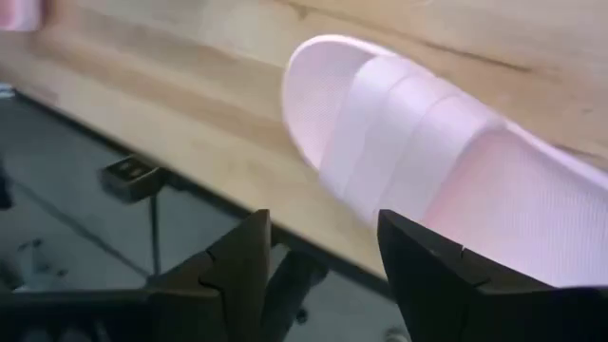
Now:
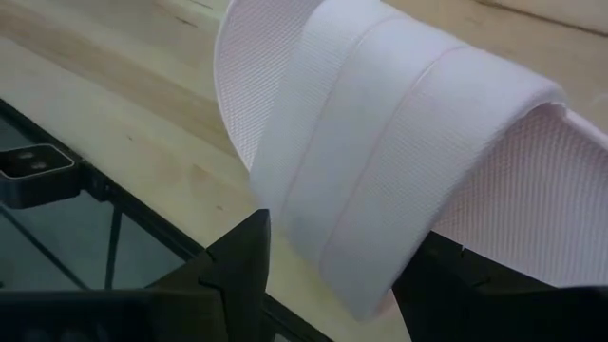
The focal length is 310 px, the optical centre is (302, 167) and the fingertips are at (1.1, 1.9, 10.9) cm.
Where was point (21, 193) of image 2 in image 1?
[132, 192]
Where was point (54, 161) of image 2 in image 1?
[144, 167]
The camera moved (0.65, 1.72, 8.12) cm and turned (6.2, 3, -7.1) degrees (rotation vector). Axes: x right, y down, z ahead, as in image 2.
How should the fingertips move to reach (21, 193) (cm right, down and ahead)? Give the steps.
Same point in image 1: (132, 192)
Lens distortion: small
With the camera's turn undone = (132, 192) rotated by (-6.2, -3, 7.1) degrees = (104, 204)
Parallax in x = 104 - 21 = 83 px
Pixels from centre = 104 - 302 = -198 px
Depth = (focal length * move right - pixels from centre * move ahead) / parallax = (310 * 0.65 - (-198) * 8.12) / 83 = (201.5 - (-1607.76)) / 83 = 1809.26 / 83 = 21.8 cm
Right of the camera: about -20.0 cm
Down from the camera: about 1.8 cm
From the fingertips = (right, down, depth) - fingertips = (-20.0, 1.8, 21.8) - (1.1, 1.9, 10.9) = (-21.1, -0.1, 10.9) cm
Between the fingers? no
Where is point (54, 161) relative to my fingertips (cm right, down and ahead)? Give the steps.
Same point in image 1: (144, 167)
Lens distortion: small
With the camera's turn undone = (144, 167) rotated by (-6.2, -3, 7.1) degrees = (122, 180)
Parallax in x = 122 - 54 = 68 px
Pixels from centre = 122 - 302 = -180 px
Depth = (focal length * move right - pixels from centre * move ahead) / parallax = (310 * 0.65 - (-180) * 8.12) / 68 = (201.5 - (-1461.6)) / 68 = 1663.1 / 68 = 24.5 cm
Right of the camera: about -19.8 cm
Down from the camera: about -0.5 cm
From the fingertips = (right, down, depth) - fingertips = (-19.8, -0.5, 24.5) - (1.1, 1.9, 10.9) = (-20.9, -2.4, 13.6) cm
Between the fingers? no
